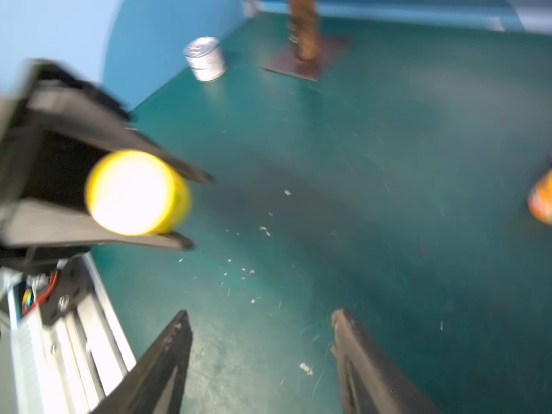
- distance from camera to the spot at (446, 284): 24.7 centimeters
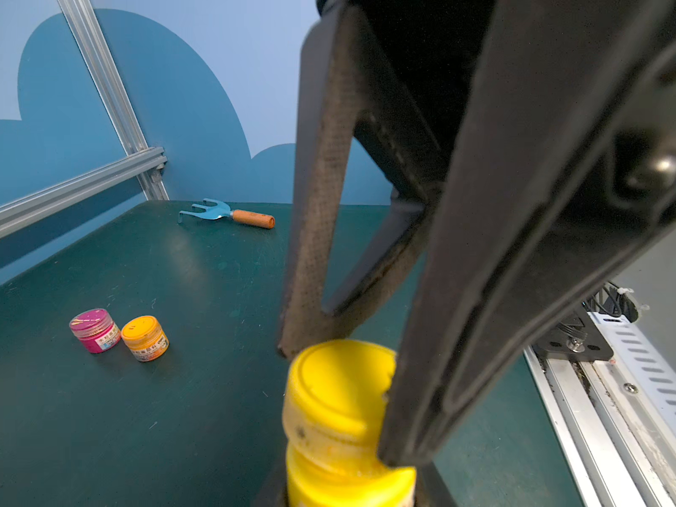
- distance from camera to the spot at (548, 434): 21.7 centimeters
